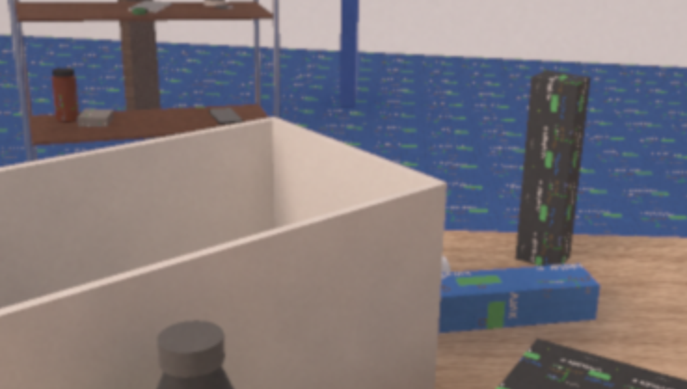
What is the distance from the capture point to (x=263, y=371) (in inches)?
21.26

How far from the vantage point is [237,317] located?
1.690 ft

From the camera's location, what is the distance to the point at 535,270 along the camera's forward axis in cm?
77.8

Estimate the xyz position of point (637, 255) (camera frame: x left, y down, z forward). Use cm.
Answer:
(-31.1, 6.6, 89.4)

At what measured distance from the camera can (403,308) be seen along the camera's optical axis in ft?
1.992

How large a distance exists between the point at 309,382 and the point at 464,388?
0.153 meters

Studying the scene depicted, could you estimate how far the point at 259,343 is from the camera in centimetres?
53.2

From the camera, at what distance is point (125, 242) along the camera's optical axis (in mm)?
683

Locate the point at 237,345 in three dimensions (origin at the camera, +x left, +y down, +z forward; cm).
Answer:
(6.0, 8.8, 52.1)

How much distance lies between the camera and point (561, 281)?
29.80 inches

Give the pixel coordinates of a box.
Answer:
[516,298]

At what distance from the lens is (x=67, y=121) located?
8.345 ft
